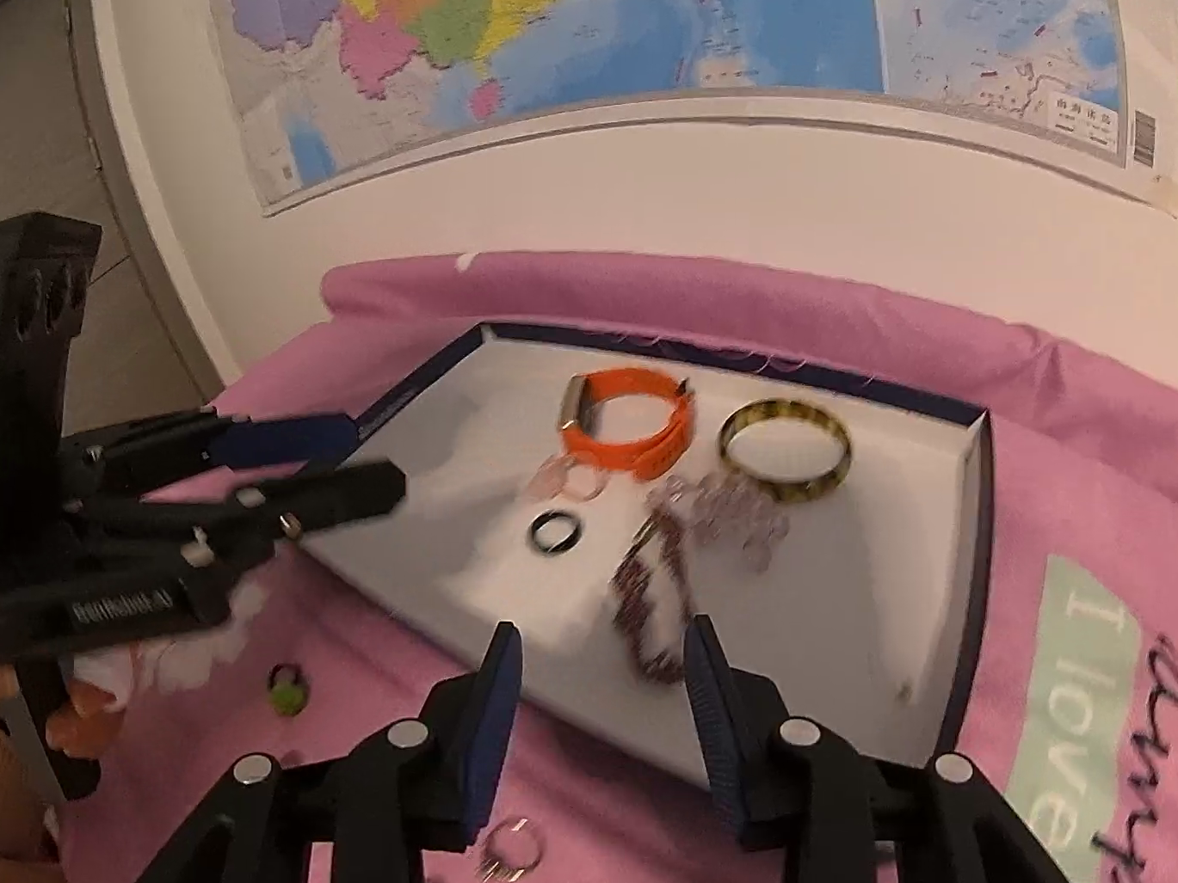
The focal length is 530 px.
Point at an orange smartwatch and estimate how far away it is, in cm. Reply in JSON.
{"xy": [647, 459], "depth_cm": 22.3}
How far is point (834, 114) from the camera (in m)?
0.200
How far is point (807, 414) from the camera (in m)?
0.235
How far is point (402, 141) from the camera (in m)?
0.367
